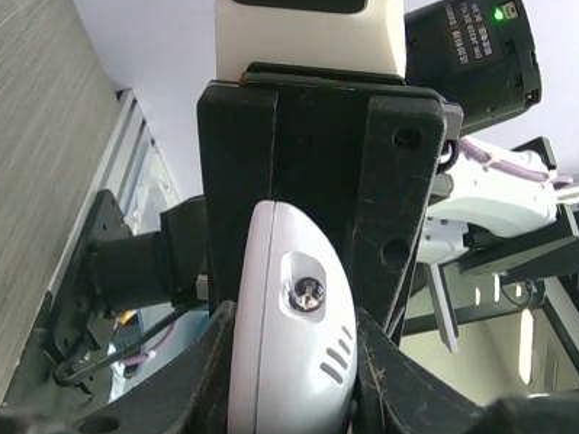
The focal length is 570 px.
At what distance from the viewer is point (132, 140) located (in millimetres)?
677

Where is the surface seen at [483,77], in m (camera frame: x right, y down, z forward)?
(0.079, -0.057, 0.231)

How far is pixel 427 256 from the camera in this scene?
1.704 ft

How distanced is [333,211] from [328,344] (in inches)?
3.52

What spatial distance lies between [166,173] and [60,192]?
1.004 feet

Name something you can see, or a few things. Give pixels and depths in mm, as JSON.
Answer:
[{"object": "remote", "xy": [289, 356], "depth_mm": 88}]

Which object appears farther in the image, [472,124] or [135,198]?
[135,198]

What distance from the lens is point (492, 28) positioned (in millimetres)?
229

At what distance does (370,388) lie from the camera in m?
0.087

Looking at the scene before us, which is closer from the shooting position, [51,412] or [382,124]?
[382,124]

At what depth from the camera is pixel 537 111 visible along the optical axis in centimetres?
76.8

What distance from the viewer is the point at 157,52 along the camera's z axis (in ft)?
2.214

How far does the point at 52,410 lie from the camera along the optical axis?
15.26 inches

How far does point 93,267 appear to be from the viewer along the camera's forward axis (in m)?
0.469

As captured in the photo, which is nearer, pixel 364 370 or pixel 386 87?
pixel 364 370

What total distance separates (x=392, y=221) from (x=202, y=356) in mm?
80

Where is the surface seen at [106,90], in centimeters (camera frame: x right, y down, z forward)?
(-20.0, -13.8, 63.5)
